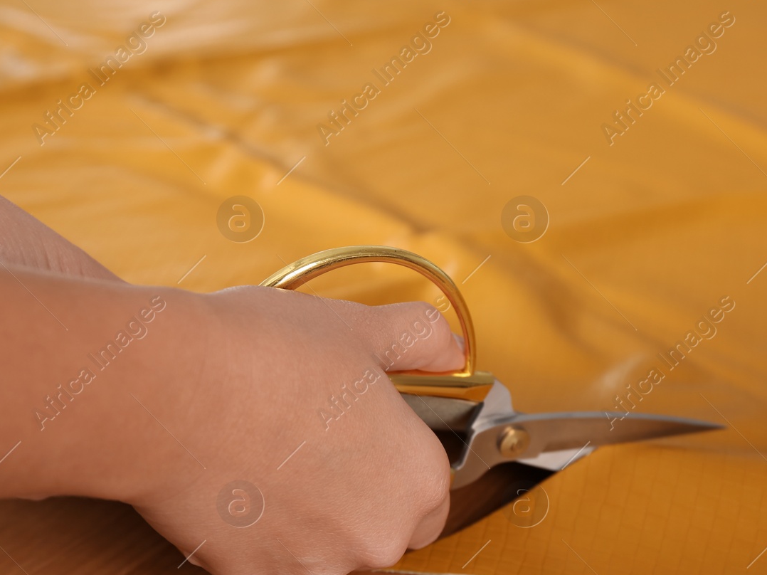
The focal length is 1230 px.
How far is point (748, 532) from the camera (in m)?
0.38
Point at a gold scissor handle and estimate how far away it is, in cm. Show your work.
Location: (427, 269)
Edges: (320, 251), (491, 386)
Size in the image = √((491 - 320)² + (386 - 251)²) = 218 px
Actual size ≈ 6.5 cm
Distance from the camera = focal length · actual size / size in the image = 1230 · 6.5 / 218 = 36.7 cm
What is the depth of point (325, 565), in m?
0.33
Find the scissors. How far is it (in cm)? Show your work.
Location: (487, 405)
Edges: (285, 266), (568, 464)
Size in the image = √((568 - 285)² + (464 - 266)²) = 345 px
Actual size ≈ 10.5 cm
Distance from the camera = focal length · actual size / size in the image = 1230 · 10.5 / 345 = 37.4 cm
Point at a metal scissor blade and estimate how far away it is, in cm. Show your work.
Location: (562, 439)
Edges: (455, 466), (721, 425)
Size in the image = √((721 - 455)² + (466 - 425)²) = 269 px
Actual size ≈ 8.4 cm
Distance from the camera = focal length · actual size / size in the image = 1230 · 8.4 / 269 = 38.4 cm
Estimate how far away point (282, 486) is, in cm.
31.3
